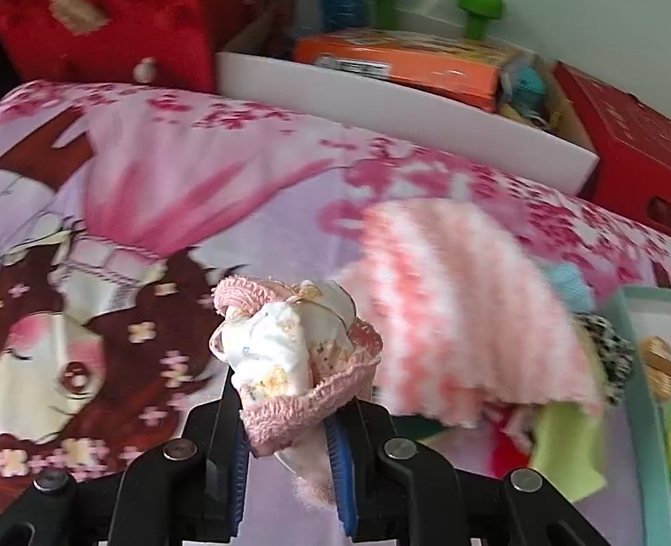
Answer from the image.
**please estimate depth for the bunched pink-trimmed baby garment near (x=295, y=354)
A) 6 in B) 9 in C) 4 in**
C

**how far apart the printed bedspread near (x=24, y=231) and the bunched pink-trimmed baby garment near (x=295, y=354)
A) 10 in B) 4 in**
A

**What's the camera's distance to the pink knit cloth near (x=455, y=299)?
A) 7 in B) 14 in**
A

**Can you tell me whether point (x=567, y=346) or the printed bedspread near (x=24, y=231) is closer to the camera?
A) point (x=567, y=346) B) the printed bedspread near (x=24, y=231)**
A

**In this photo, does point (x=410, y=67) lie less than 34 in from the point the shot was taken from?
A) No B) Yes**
B

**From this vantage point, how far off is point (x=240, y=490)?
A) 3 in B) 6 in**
A

